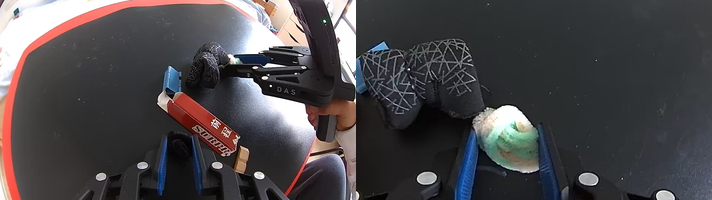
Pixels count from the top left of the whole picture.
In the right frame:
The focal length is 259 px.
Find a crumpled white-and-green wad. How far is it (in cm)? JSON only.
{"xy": [510, 142], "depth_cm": 11.2}
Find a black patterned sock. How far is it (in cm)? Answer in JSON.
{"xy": [425, 84], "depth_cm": 11.3}
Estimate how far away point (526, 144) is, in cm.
11.2
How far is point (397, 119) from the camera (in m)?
0.115
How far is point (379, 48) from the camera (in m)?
0.149
